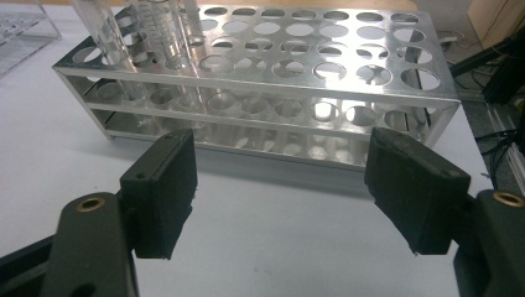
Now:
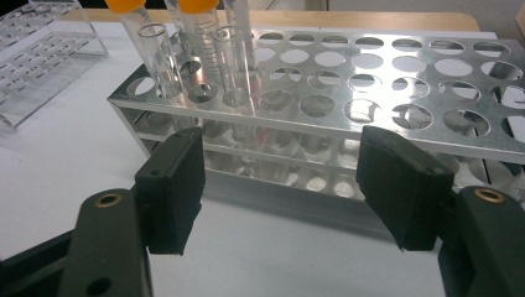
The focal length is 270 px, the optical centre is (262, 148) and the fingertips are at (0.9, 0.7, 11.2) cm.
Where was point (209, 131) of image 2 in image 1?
[158, 98]
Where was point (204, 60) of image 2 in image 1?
[149, 31]
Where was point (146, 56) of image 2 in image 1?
[92, 28]
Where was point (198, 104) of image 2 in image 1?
[142, 68]
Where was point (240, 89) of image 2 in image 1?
[183, 55]
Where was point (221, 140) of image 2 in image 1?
[172, 105]
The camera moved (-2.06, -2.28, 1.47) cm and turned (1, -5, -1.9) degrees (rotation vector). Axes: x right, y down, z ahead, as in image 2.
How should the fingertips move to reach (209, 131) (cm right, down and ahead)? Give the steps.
Match in image 1: (158, 98)
Lens distortion: small
Without the rotation = (158, 98) rotated by (-1, 5, 1.9) degrees = (186, 101)
Disparity in y = 101 - 131 = -30 px
Pixels from centre = 101 - 148 = -47 px
Depth = (focal length * move down - pixels from centre * move ahead) / disparity = (270 * (-2.28) - (-47) * 1.47) / (-30) = (-615.6 - (-69.09)) / (-30) = -546.51 / (-30) = 18.2 cm
Right of the camera = (x - centre x) * depth / focal length = (209 - 262) * 18.2 / 270 = -3.6 cm
Down from the camera = (y - centre y) * depth / focal length = (131 - 148) * 18.2 / 270 = -1.1 cm
Offset = (right, down, depth) - fingertips = (-3.6, -1.1, 18.2) - (0.9, 0.7, 11.2) = (-4.5, -1.8, 7.0) cm
Between the fingers? no
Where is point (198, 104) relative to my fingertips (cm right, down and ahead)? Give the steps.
Match in image 1: (142, 68)
Lens distortion: small
Without the rotation = (142, 68) rotated by (-1, 5, 1.9) degrees = (172, 72)
Disparity in y = 72 - 104 = -32 px
Pixels from centre = 72 - 148 = -76 px
Depth = (focal length * move down - pixels from centre * move ahead) / disparity = (270 * (-2.28) - (-76) * 1.47) / (-32) = (-615.6 - (-111.72)) / (-32) = -503.88 / (-32) = 15.7 cm
Right of the camera = (x - centre x) * depth / focal length = (198 - 262) * 15.7 / 270 = -3.7 cm
Down from the camera = (y - centre y) * depth / focal length = (104 - 148) * 15.7 / 270 = -2.6 cm
Offset = (right, down, depth) - fingertips = (-3.7, -2.6, 15.7) - (0.9, 0.7, 11.2) = (-4.6, -3.3, 4.5) cm
Between the fingers? no
